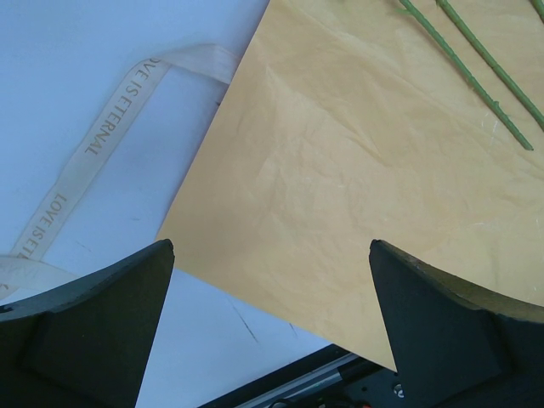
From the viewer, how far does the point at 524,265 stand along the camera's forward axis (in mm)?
339

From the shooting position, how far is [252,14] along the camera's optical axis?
0.864ft

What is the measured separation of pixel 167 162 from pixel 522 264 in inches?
14.32

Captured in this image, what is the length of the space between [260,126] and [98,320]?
0.218m

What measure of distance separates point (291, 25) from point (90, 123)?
7.18 inches

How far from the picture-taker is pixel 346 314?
0.337 m

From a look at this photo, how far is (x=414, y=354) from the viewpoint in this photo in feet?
0.335

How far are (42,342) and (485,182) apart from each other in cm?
35.2

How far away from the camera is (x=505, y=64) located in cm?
28.7

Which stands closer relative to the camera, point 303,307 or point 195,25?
point 195,25

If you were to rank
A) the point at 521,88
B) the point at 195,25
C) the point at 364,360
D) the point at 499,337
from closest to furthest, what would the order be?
the point at 499,337 → the point at 195,25 → the point at 521,88 → the point at 364,360

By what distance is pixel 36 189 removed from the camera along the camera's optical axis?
0.285 meters

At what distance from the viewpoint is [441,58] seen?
282 mm

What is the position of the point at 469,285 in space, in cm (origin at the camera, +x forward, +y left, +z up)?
(9.2, -5.4, -2.1)

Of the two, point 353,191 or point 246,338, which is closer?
point 353,191

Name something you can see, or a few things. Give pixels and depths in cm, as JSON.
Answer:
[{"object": "cream ribbon", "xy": [102, 144], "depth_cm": 28.0}]

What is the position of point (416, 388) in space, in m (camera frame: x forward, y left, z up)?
(0.101, -0.043, -0.055)

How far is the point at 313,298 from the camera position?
0.329 metres
